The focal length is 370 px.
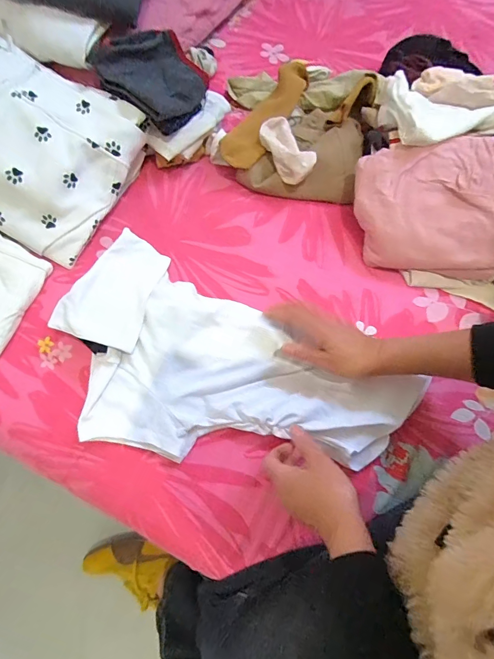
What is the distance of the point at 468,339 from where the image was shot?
0.414 m

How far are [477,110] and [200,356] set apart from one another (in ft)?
1.852

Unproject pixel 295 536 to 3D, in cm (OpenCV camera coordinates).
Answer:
(6.0, 25.4, 45.4)

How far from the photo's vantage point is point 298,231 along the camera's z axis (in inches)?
23.39

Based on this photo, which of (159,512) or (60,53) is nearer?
(159,512)

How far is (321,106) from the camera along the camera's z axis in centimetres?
64.2

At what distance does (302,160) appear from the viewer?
0.570 meters

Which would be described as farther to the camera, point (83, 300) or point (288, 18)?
point (288, 18)

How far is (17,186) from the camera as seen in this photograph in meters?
0.522

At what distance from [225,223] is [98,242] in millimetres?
206

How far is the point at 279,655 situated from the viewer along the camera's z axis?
37.8cm

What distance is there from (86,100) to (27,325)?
34.4 cm

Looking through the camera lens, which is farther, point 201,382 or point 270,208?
point 270,208

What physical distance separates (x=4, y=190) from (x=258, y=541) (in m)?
0.582

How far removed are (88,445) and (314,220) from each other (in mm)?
473

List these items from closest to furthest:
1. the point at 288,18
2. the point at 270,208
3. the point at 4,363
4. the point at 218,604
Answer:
1. the point at 218,604
2. the point at 4,363
3. the point at 270,208
4. the point at 288,18

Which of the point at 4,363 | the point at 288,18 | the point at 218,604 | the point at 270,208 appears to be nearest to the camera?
the point at 218,604

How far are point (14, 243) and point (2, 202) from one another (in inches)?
2.30

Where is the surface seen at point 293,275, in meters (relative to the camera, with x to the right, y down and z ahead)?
(0.070, -0.082, 0.564)

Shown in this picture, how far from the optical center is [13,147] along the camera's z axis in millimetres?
514

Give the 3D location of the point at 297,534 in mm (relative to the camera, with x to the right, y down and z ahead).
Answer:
(63, 252, 455)

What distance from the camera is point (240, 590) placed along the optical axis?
0.432 metres

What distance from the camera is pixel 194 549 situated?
1.516 ft
